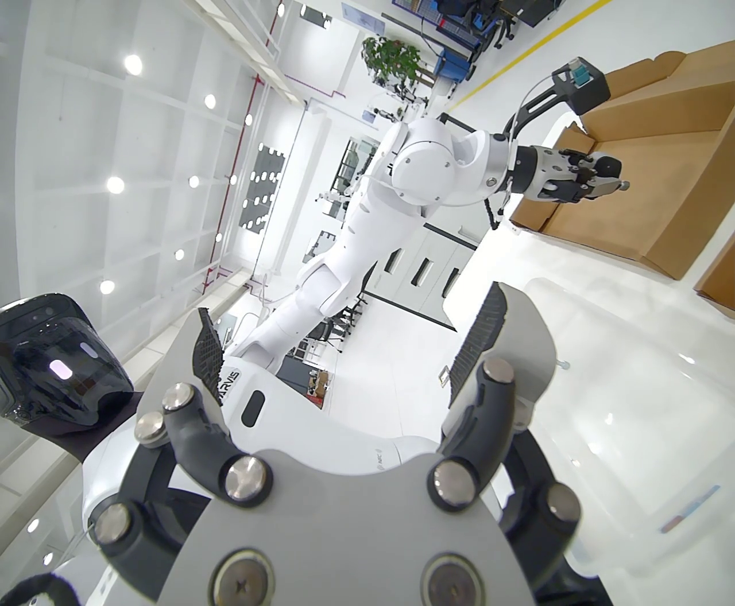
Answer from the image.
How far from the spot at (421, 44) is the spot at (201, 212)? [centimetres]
487 centimeters
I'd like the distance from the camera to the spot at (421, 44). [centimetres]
450 centimeters
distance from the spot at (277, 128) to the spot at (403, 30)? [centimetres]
287 centimeters
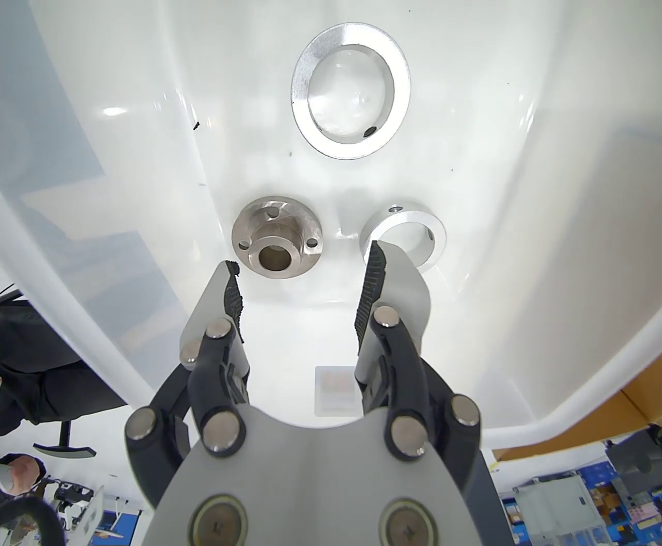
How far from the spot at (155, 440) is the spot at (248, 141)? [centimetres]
13 centimeters
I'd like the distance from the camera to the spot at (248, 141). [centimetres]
12 centimeters
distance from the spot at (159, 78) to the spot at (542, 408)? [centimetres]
25 centimeters
